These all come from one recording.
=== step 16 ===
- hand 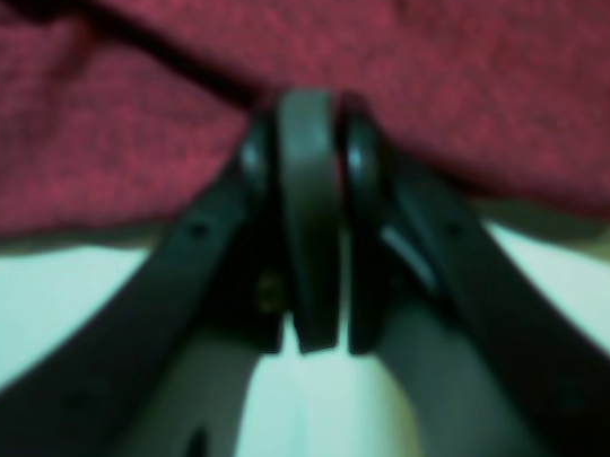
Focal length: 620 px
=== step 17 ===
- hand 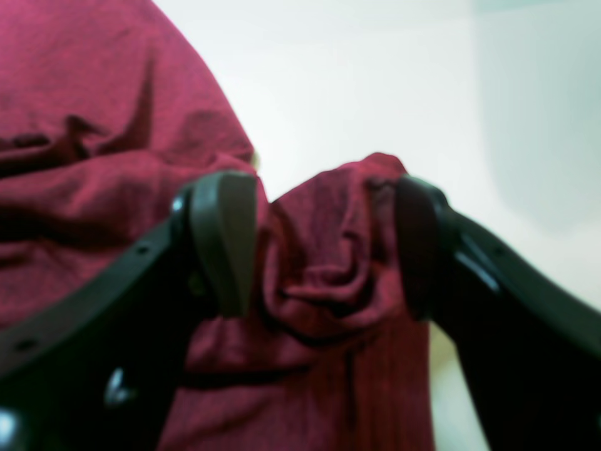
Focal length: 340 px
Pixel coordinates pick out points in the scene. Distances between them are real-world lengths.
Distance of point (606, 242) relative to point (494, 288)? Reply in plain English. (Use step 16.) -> The distance from point (494, 288) to point (606, 242) is 83 mm.
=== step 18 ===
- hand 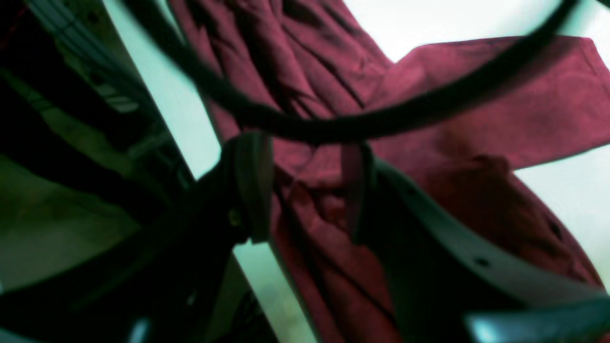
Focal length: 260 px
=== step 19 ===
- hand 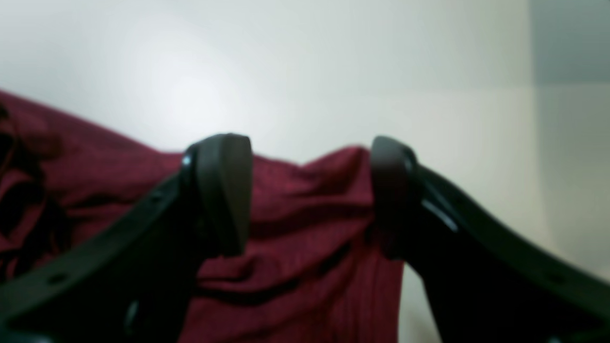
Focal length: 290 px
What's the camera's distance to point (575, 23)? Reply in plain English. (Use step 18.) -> The range from the camera to point (575, 23) is 236 mm.
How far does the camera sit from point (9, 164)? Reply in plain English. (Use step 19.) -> The estimated depth of point (9, 164) from the camera is 186 mm.
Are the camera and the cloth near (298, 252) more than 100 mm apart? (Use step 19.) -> Yep.
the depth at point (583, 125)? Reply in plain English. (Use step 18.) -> The scene depth at point (583, 125) is 202 mm.
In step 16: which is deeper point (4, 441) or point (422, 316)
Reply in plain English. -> In terms of distance to the camera, between point (4, 441) and point (422, 316) the larger belongs to point (422, 316).
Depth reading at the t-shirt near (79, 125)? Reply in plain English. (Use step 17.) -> The z-distance from the camera to the t-shirt near (79, 125) is 178 mm.
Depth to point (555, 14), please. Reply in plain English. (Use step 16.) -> From the lens, point (555, 14) is about 145 mm away.
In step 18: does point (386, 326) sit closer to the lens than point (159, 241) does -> Nope.
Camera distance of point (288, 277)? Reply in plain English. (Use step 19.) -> The distance from the camera to point (288, 277) is 175 mm.
